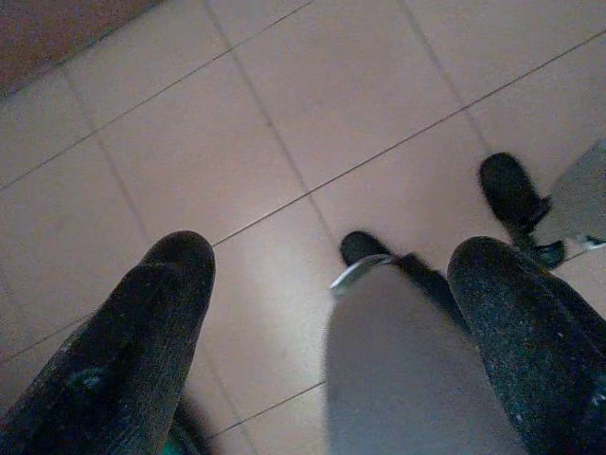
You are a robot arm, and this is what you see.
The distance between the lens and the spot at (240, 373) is 658 mm.
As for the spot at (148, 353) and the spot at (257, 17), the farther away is the spot at (257, 17).
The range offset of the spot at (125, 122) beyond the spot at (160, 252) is 581 mm.
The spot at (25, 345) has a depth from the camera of 696 mm.
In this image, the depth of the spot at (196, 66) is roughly 647 mm.
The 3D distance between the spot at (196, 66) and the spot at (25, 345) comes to 590 mm.
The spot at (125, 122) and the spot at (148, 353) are 695 mm apart.
